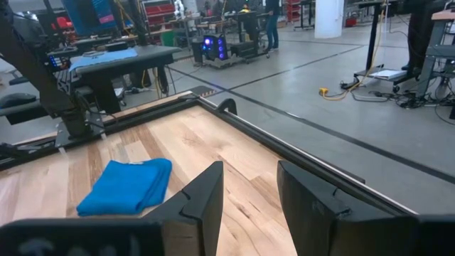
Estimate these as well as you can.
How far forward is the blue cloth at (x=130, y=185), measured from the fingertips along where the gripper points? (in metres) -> 0.277 m or so.
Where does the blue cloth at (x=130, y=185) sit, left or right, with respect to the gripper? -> Left, that's it.
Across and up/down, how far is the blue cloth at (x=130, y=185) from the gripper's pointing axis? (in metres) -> Go 0.197 m to the left and 0.200 m down.
